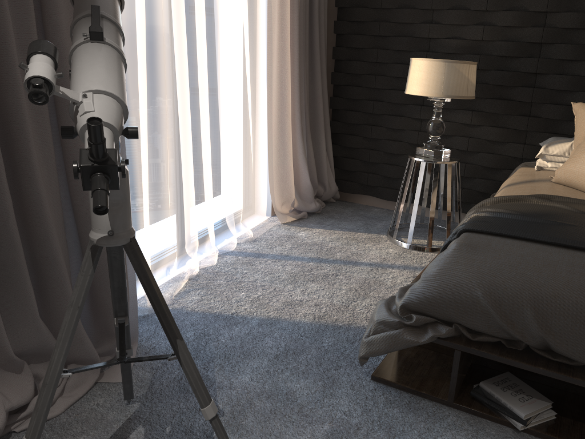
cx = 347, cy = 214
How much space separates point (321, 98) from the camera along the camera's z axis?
12.9 feet

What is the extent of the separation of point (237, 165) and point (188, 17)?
940 mm

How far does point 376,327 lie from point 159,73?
1.49 m

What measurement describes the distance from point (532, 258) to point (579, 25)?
2232 mm

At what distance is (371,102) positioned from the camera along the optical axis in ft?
13.3

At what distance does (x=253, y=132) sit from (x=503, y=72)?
180 centimetres

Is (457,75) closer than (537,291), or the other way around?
(537,291)

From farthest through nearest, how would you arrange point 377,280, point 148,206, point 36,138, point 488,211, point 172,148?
point 377,280 → point 172,148 → point 148,206 → point 488,211 → point 36,138

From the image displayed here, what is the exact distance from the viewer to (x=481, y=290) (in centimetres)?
175

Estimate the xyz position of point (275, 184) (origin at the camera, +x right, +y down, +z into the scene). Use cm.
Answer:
(-53, -22, 368)

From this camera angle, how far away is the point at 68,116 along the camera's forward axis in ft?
5.46

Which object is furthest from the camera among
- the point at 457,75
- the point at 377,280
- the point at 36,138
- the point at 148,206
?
the point at 457,75

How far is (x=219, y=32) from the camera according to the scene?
2.66 metres

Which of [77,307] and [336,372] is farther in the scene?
[336,372]

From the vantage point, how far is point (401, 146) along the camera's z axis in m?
4.04

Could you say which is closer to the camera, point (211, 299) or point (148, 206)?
point (148, 206)

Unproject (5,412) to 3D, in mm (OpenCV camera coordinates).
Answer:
(-1032, 596, 1513)

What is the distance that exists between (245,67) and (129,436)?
7.06 feet

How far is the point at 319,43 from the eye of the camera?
3852 millimetres

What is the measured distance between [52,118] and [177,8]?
34.6 inches

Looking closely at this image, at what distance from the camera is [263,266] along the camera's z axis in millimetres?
2970

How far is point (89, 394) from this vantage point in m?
1.78

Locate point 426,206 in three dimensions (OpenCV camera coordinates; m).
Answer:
(0.64, -0.06, 4.07)
